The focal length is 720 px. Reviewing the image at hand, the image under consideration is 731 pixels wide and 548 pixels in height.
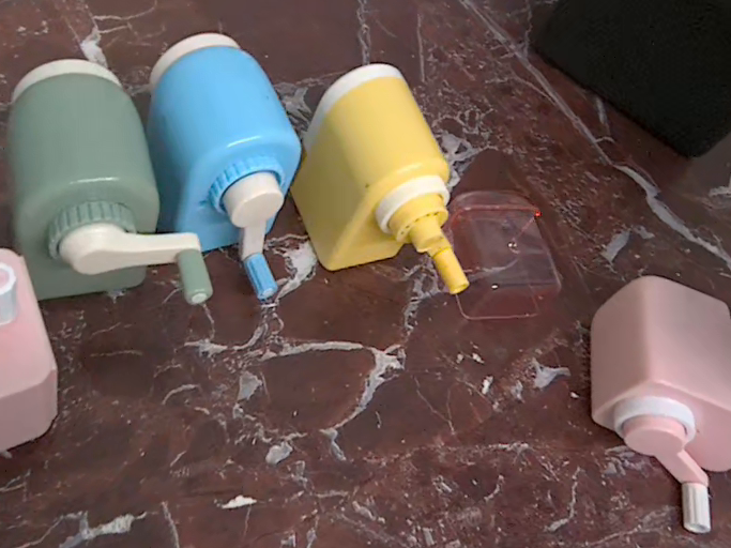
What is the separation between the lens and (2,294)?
0.214m

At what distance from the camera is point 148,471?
0.303 meters

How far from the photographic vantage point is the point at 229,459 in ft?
1.043

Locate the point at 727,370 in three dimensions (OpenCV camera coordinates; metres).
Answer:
(0.170, 0.041, 0.376)

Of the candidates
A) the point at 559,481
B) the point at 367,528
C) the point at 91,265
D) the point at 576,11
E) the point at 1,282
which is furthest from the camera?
the point at 576,11

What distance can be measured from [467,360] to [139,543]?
0.608ft

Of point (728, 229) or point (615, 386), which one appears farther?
point (728, 229)

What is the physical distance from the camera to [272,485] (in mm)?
320

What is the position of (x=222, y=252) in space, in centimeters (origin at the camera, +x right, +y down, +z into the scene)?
(-7.6, -1.1, 36.5)

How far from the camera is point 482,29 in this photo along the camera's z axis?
539 mm

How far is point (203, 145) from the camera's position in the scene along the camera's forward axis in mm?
295

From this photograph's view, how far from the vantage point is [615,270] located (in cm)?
46.4

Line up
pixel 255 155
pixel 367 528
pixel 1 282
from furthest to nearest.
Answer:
pixel 367 528 > pixel 255 155 > pixel 1 282

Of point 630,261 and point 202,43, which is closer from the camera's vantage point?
point 202,43

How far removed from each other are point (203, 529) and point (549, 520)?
166 mm

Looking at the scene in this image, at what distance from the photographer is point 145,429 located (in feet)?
1.015

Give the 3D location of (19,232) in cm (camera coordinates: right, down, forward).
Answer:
(-13.6, -1.5, 26.6)

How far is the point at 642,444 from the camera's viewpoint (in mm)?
379

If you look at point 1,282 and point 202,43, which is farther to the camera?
point 202,43

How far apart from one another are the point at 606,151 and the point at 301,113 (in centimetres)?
22.2

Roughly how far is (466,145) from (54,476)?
0.306 metres

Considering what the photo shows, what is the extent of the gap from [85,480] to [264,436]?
0.080 m

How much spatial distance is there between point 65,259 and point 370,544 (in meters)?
0.173
